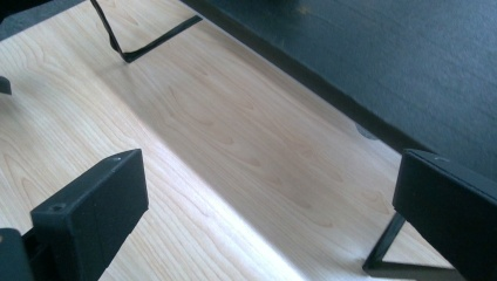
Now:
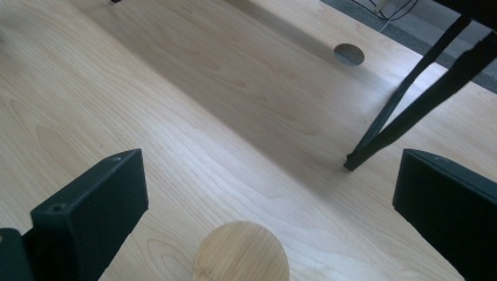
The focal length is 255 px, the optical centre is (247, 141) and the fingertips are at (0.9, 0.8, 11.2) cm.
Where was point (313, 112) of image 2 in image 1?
[330, 199]
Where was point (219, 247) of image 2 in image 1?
out of view
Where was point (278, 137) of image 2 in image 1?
[292, 230]
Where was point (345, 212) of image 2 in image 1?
out of view
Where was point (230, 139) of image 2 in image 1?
[241, 232]
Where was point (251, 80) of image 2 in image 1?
[265, 157]
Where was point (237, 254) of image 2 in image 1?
out of view
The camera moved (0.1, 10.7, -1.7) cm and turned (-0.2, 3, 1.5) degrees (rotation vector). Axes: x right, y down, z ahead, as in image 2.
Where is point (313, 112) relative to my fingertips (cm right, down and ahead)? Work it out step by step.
In image 1: (330, 199)
Lens distortion: small
Corrected for the turn = (330, 199) rotated by (0.2, -3, -1.5) degrees = (317, 195)
Shift in y = 195 − 112 = 83 px
Pixels from centre = 195 − 141 = 54 px
Depth = (focal length × move down − pixels from centre × move ahead) / shift = (255 × 10.7 − 54 × (-1.7)) / 83 = (2728.5 − (-91.8)) / 83 = 2820.3 / 83 = 34.0 cm
Right of the camera = (x − centre x) × depth / focal length = (313 − 247) × 34.0 / 255 = 8.8 cm
Down from the camera = (y − centre y) × depth / focal length = (112 − 141) × 34.0 / 255 = -3.9 cm
From the fingertips = (right, down, depth) − fingertips = (8.8, -3.9, 34.0) − (0.9, 0.8, 11.2) = (7.9, -4.7, 22.8) cm
If I closed now, would that point be between the fingertips? no
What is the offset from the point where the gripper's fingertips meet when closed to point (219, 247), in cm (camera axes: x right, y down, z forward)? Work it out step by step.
In image 1: out of view, so can't triangulate
Depth ≈ 17.5 cm
Right of the camera = (x − centre x) × depth / focal length = (219 − 247) × 17.5 / 255 = -1.9 cm
Down from the camera = (y − centre y) × depth / focal length = (247 − 141) × 17.5 / 255 = 7.3 cm
From the fingertips = (right, down, depth) − fingertips = (-1.9, 7.3, 17.5) − (0.9, 0.8, 11.2) = (-2.8, 6.5, 6.3) cm
If I closed now, would that point be between the fingertips? no
